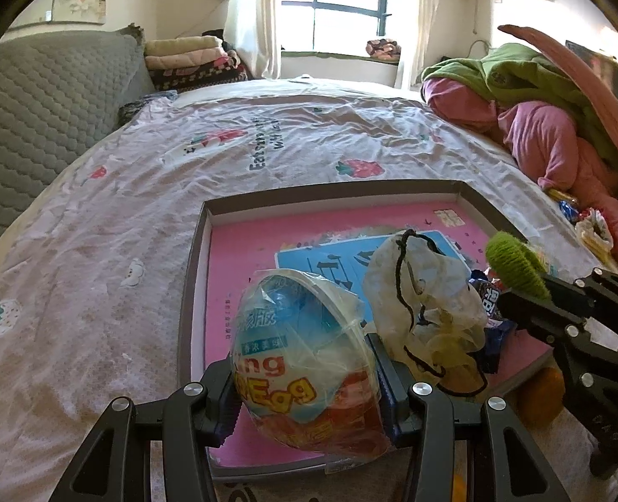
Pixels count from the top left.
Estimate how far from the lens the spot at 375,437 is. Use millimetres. 71 millimetres
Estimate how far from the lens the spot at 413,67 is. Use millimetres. 2098 millimetres
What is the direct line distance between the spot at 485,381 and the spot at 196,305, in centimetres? 18.9 centimetres
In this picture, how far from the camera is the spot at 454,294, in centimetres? 11.6 centimetres
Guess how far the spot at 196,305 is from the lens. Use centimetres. 16.3 centimetres
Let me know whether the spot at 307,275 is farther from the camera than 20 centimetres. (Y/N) N
